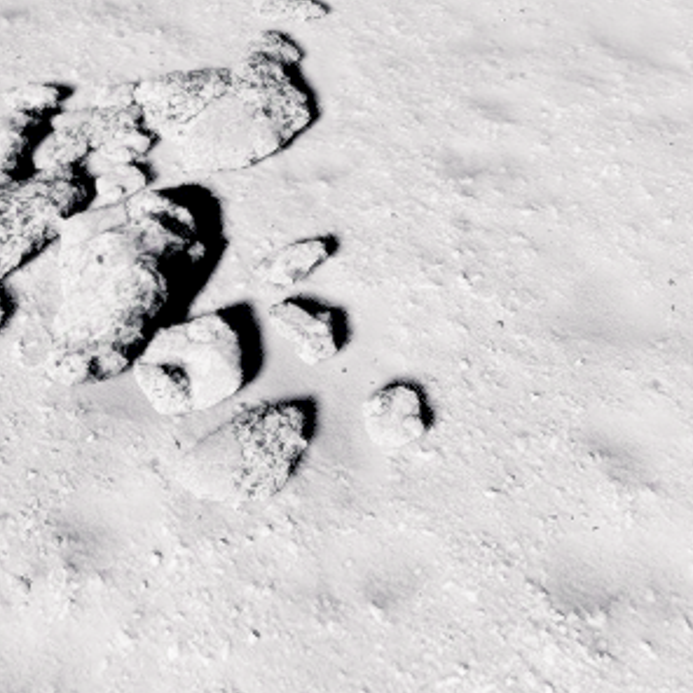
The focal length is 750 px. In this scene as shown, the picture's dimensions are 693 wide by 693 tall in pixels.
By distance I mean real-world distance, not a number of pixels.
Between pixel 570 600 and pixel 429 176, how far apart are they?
4.30 m

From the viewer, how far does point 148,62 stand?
926 centimetres

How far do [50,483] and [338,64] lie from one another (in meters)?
5.97

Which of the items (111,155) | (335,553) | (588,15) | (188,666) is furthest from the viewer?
(588,15)

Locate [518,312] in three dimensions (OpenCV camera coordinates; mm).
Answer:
(1541, -345, 6925)

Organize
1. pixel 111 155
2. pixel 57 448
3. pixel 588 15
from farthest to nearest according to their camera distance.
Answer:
pixel 588 15
pixel 111 155
pixel 57 448

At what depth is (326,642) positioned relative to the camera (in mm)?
5485

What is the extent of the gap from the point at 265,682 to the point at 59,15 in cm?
907

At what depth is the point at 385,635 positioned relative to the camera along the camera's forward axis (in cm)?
550

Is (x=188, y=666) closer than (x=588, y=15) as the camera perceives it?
Yes

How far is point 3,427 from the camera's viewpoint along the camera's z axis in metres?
6.41

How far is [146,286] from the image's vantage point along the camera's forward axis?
6.55 metres

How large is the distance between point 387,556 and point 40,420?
3.14m

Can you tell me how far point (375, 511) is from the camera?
235 inches

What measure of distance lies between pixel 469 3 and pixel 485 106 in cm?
224

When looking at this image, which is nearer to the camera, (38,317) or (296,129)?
(38,317)

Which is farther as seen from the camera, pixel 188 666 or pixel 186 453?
pixel 186 453

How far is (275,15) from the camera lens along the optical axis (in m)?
9.58

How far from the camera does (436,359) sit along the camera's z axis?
6678mm

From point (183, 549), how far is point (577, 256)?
443 centimetres

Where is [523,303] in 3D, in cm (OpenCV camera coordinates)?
(160, -43, 698)

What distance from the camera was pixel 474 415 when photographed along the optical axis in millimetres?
6381

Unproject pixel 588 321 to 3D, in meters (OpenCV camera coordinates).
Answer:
(2.14, -0.26, 6.86)
